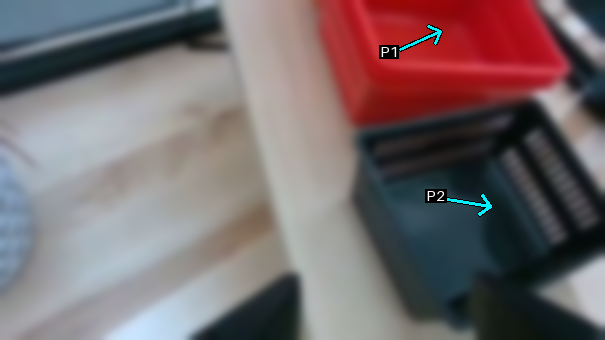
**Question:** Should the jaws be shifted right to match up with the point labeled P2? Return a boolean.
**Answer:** True

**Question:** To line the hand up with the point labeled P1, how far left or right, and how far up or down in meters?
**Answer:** right by 0.068 and up by 0.077

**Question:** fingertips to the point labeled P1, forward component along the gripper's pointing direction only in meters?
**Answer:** 0.299

